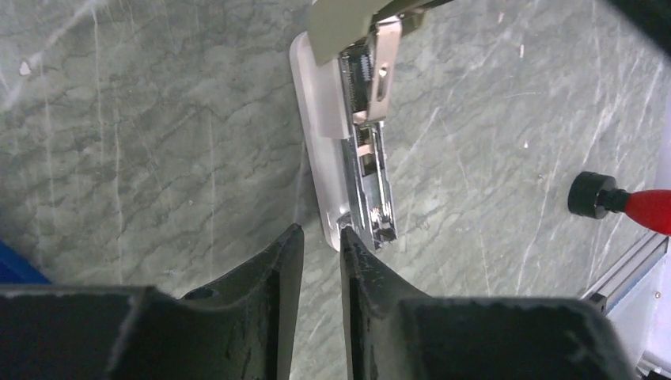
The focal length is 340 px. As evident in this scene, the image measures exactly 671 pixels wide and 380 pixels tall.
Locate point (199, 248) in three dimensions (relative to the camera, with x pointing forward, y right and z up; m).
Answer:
(0.147, -0.058, -0.024)

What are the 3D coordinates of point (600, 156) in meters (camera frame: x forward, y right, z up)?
(0.323, 0.255, 0.034)

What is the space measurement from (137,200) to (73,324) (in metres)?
0.11

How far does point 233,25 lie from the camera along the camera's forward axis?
133mm

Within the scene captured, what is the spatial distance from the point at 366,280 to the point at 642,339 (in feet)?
2.21

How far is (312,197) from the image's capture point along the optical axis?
0.557 feet

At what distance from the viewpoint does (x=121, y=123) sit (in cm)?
12.2

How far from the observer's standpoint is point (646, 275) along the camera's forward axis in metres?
0.47

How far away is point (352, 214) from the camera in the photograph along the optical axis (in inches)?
6.11

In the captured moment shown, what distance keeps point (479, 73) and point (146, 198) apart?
19.6 centimetres

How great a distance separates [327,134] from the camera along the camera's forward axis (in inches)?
5.77

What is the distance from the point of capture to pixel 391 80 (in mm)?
117

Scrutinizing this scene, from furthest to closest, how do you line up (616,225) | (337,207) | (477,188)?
1. (616,225)
2. (477,188)
3. (337,207)

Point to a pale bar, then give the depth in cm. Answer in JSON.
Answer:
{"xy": [316, 118], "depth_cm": 15.0}

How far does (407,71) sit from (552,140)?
0.540ft

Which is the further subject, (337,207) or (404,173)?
(404,173)

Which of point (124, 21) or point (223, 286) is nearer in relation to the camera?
point (223, 286)

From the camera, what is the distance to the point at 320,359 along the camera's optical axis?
0.20 m
